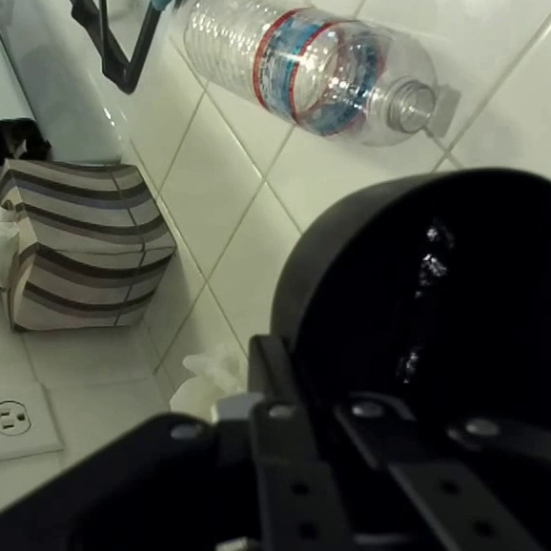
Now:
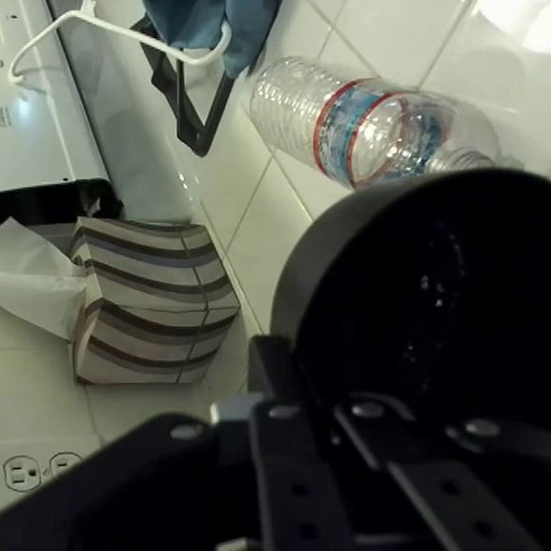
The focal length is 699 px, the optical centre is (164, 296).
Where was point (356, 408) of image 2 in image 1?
on the gripper
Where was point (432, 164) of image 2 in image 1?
[372, 95]
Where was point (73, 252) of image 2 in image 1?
[2, 196]
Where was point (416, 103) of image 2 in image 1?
[353, 33]
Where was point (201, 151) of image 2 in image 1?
[128, 87]
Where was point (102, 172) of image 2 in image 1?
[27, 111]
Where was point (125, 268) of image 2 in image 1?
[58, 211]
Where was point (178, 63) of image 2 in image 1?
out of view
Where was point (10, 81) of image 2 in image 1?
out of view
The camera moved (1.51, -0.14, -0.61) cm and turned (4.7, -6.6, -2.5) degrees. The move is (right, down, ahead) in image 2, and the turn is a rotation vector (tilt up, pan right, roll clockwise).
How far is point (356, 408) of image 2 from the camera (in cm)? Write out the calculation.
In image 1: it moves with the camera, so can't triangulate
Estimated depth ~ 12.9 cm
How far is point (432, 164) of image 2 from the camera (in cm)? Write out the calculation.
In image 1: (372, 95)
Lens distortion: small
With the camera's turn undone = (372, 95) rotated by (-4.7, 6.6, 2.5) degrees = (466, 160)
Shift in x = 466 - 432 = 34 px
Pixels from centre = 466 - 164 = 302 px
Depth = (focal length * move right - pixels from centre * move ahead) / shift = (699 * 1.51 - 302 * (-0.61)) / 34 = (1055.49 - (-184.22)) / 34 = 1239.71 / 34 = 36.5 cm
